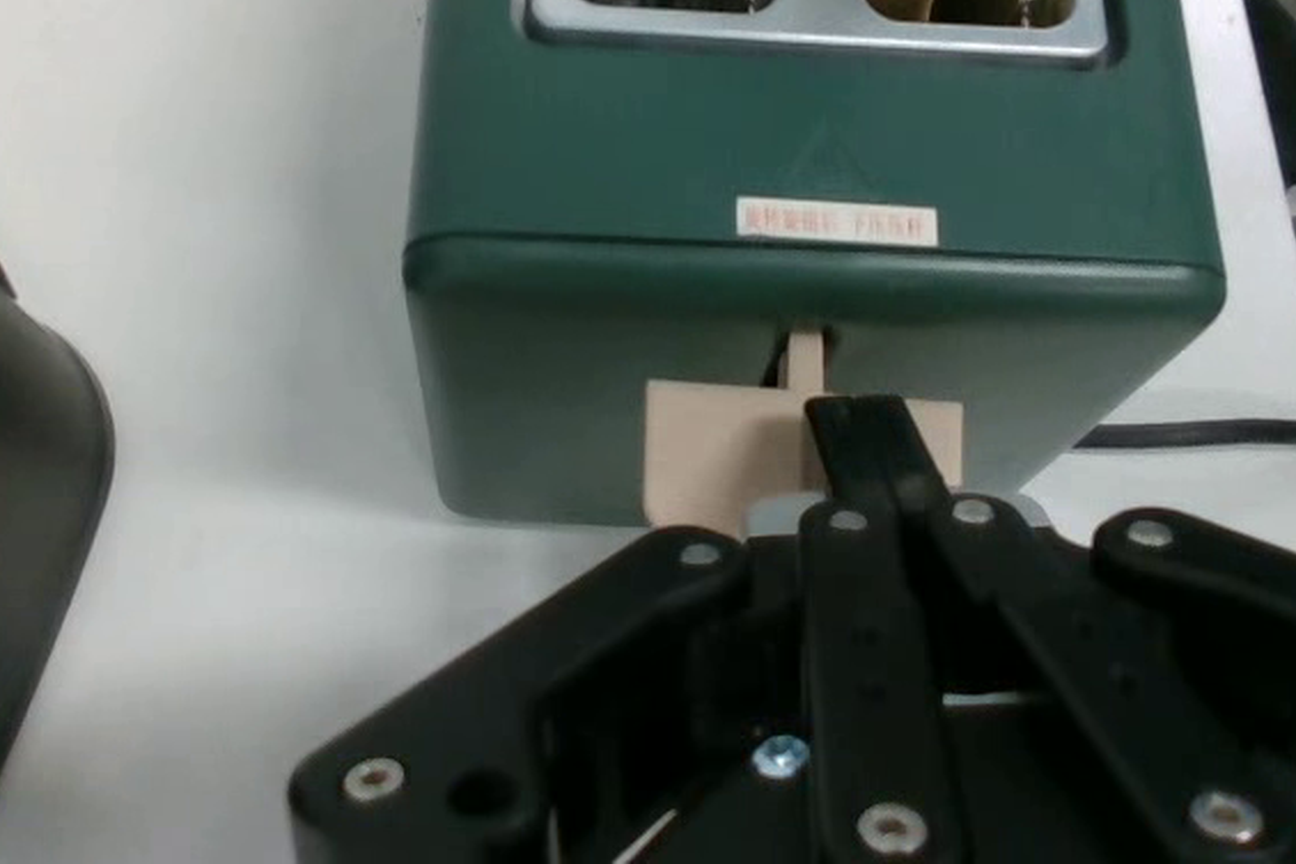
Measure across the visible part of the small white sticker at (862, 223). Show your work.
Real size: about 3.0 cm
Opposite edges: (736, 216), (937, 228)
Apparent size = sqrt((937 - 736)^2 + (228 - 216)^2) = 201 px
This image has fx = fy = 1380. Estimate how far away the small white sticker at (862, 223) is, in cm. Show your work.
Depth = focal length * real size / apparent size = 1380 * 3.0 / 201 = 20.6 cm
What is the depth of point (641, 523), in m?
0.34
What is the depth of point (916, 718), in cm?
10.7
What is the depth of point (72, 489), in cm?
31.7
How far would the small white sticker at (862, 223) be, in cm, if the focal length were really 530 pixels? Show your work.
Depth = focal length * real size / apparent size = 530 * 3.0 / 201 = 7.9 cm
